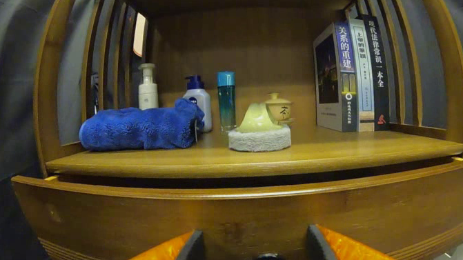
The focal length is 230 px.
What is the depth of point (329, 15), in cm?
51.3
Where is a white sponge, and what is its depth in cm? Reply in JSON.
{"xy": [263, 140], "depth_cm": 26.0}
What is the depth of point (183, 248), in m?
0.117
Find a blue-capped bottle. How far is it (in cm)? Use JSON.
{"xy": [223, 76], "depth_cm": 47.3}
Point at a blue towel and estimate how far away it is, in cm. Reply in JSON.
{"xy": [132, 128], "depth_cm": 27.1}
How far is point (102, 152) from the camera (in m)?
0.279
